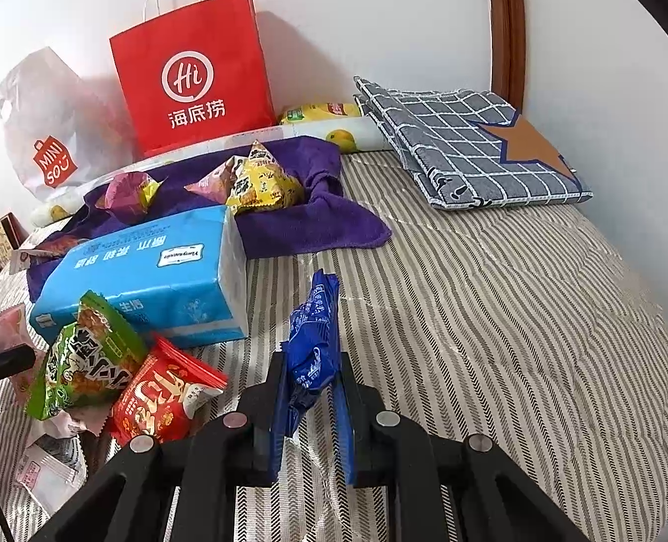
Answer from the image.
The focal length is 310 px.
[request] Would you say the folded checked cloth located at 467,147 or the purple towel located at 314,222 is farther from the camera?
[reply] The folded checked cloth.
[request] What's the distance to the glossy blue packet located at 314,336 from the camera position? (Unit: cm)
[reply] 10.6cm.
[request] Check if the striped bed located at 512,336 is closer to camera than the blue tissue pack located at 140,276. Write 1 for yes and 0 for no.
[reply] 0
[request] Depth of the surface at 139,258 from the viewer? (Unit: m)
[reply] 0.158m.
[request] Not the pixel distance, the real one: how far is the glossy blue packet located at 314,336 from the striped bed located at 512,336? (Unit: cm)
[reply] 14.0cm.
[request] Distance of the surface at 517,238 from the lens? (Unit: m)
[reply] 0.248m.
